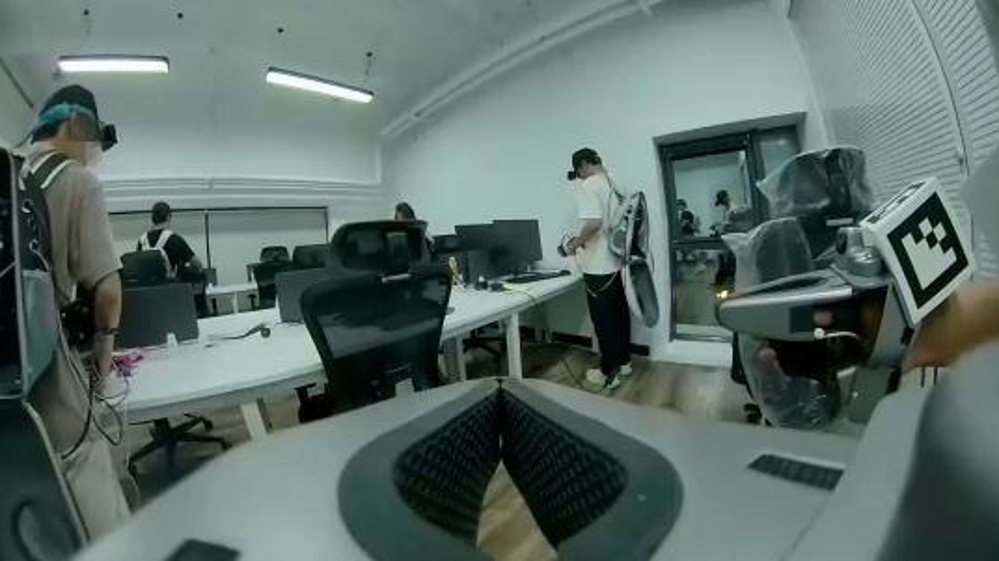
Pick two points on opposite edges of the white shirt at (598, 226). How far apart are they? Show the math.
Physical size ≈ 66.0 cm
Opposite edges: (597, 272), (600, 174)
Size in the image = √((600 - 597)² + (272 - 174)²) = 98 px
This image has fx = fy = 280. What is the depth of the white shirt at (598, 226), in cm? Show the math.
Depth = focal length × physical size / size in the image = 280 × 66.0 / 98 = 188.6 cm
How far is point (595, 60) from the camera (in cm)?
228.8
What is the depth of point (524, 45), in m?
2.379
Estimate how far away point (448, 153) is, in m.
3.548
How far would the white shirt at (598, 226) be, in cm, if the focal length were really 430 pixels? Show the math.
Depth = focal length × physical size / size in the image = 430 × 66.0 / 98 = 289.6 cm
